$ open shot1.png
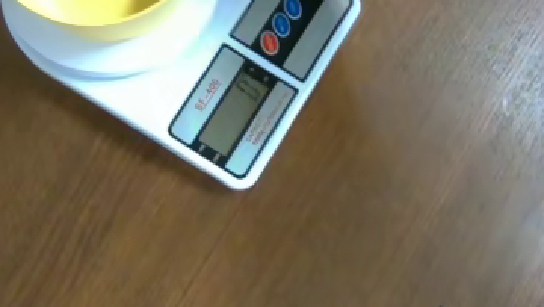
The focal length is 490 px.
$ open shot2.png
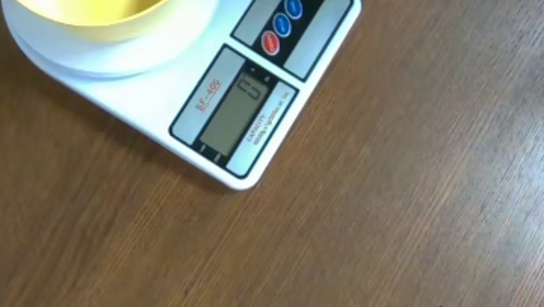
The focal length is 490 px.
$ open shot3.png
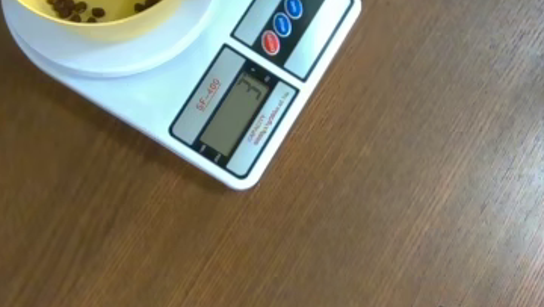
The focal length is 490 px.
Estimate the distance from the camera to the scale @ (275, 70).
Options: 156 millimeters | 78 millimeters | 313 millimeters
313 millimeters
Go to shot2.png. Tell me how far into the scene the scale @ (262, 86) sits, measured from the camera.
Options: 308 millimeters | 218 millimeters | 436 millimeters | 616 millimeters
308 millimeters
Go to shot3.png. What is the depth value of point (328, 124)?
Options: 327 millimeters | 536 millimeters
327 millimeters
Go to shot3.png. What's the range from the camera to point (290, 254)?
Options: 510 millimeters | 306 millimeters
306 millimeters
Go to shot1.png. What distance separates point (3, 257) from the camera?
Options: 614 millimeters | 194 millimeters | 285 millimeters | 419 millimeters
285 millimeters
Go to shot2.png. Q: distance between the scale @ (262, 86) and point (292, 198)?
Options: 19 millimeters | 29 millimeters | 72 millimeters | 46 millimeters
72 millimeters
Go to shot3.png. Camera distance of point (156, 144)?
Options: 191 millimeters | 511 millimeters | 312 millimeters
312 millimeters
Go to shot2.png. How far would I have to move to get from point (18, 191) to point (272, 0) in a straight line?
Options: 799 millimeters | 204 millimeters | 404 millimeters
204 millimeters
